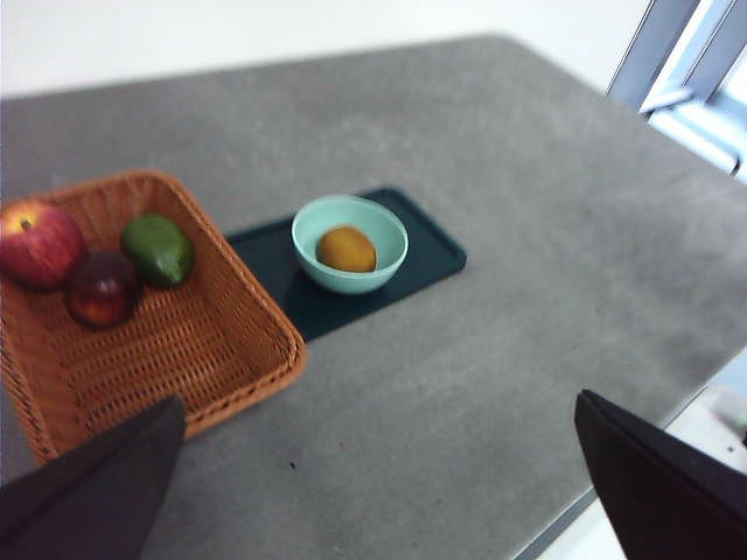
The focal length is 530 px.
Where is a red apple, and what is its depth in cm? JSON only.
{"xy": [42, 244], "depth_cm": 44.5}
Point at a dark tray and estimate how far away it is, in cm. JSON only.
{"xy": [318, 309], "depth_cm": 54.1}
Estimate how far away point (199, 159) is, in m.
0.675
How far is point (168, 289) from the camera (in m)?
0.507
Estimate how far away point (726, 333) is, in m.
0.635
